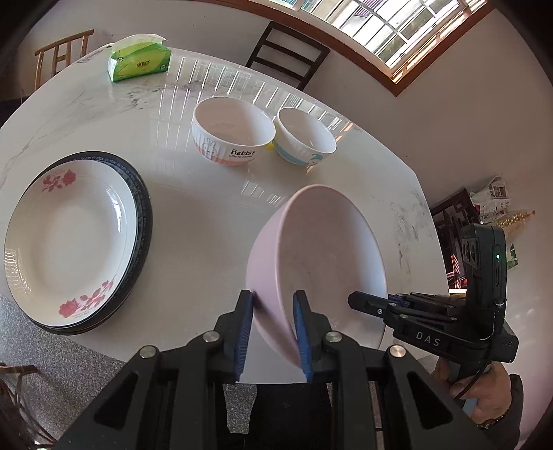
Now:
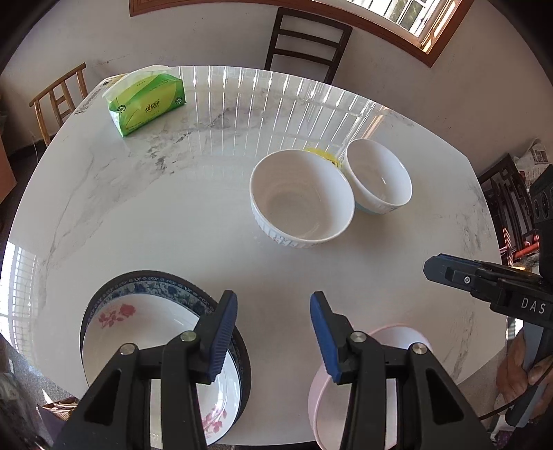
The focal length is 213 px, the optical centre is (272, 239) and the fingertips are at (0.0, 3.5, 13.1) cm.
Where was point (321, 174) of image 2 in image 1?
[250, 114]
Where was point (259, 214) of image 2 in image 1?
[195, 124]
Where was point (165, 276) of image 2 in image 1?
[110, 156]
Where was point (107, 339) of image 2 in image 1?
[41, 203]
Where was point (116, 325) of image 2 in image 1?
[54, 191]
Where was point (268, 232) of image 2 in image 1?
[198, 141]
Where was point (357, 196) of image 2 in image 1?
[281, 140]
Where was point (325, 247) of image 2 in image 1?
[247, 175]
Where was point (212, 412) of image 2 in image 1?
[101, 288]
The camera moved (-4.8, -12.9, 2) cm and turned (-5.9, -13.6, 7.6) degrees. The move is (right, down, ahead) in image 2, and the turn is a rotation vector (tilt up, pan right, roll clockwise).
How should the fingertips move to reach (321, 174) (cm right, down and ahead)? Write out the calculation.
Match in image 1: (250, 114)
Lens distortion: too large to triangulate
Depth ≈ 24.5 cm
Right of the camera ≈ 5.9 cm
Down from the camera ≈ -7.9 cm
Offset = (right, down, depth) - fingertips = (5.9, -7.9, 24.5) - (0.0, 3.5, 13.1) = (5.9, -11.4, 11.4) cm
Between the fingers? no
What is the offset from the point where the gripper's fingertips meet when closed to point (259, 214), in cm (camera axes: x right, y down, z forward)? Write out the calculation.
Match in image 1: (195, 124)
Lens distortion: too large to triangulate
Depth ≈ 19.5 cm
Right of the camera = (x - centre x) · depth / focal length = (259 - 272) · 19.5 / 213 = -1.2 cm
Down from the camera = (y - centre y) · depth / focal length = (214 - 239) · 19.5 / 213 = -2.3 cm
Offset = (right, down, depth) - fingertips = (-1.2, -2.3, 19.5) - (0.0, 3.5, 13.1) = (-1.2, -5.8, 6.4) cm
Between the fingers? no
